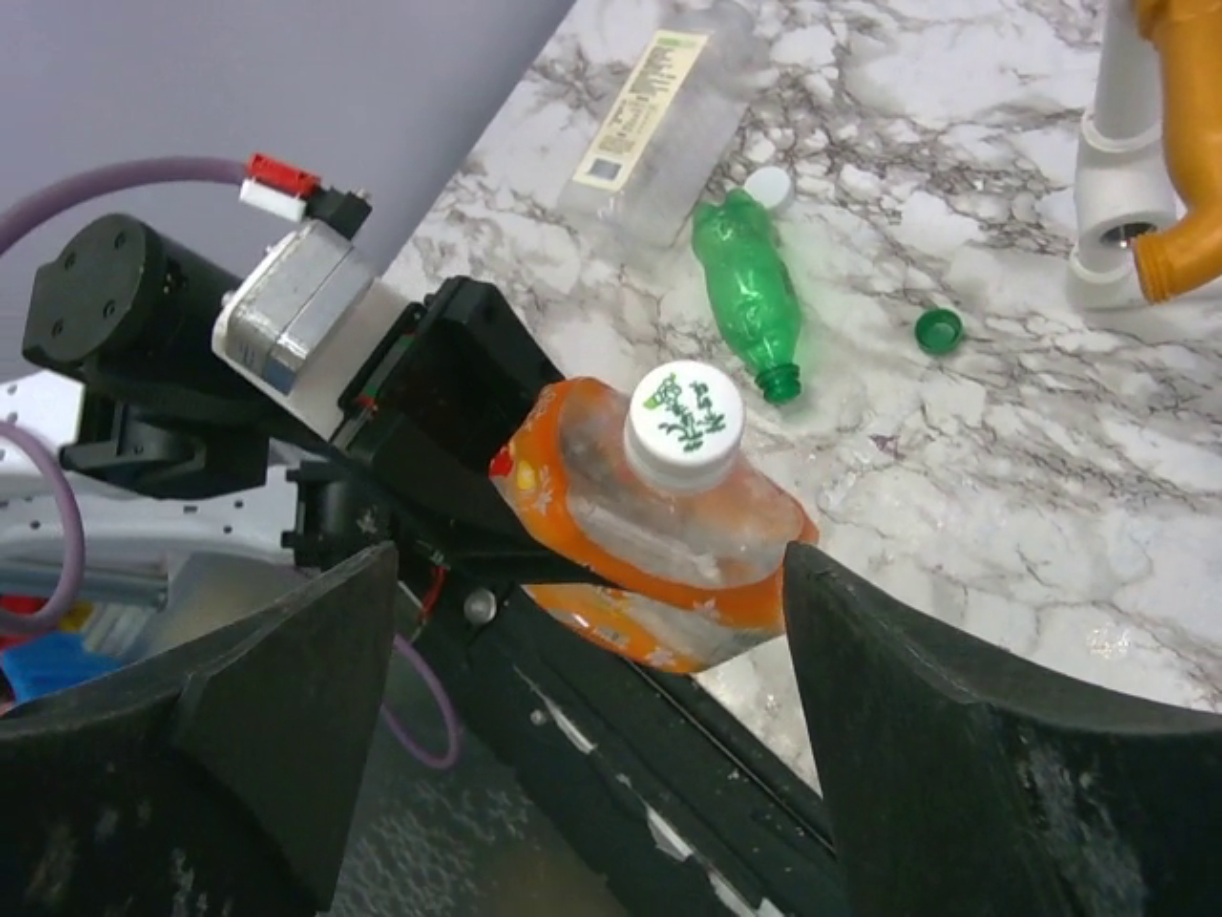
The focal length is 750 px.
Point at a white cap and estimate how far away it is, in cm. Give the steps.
Position in the image: (684, 425)
Endpoints: (684, 362), (684, 491)
Apparent span = 491 - 362 = 129 px
True span ≈ 3.3 cm
Distance from the camera = focal length * true span / apparent span = 750 * 3.3 / 129 = 19.2 cm
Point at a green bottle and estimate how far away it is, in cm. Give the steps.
Position in the image: (757, 310)
Endpoints: (722, 206), (786, 400)
Apparent span = sqrt((786 - 722)^2 + (400 - 206)^2) = 204 px
True span ≈ 15.2 cm
Distance from the camera = focal length * true span / apparent span = 750 * 15.2 / 204 = 55.9 cm
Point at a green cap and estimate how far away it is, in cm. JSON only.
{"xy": [940, 329], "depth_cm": 50.3}
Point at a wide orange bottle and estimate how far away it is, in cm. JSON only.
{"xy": [690, 539], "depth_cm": 22.4}
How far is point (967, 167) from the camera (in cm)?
53.3
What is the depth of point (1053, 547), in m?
0.450
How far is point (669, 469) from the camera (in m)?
0.186
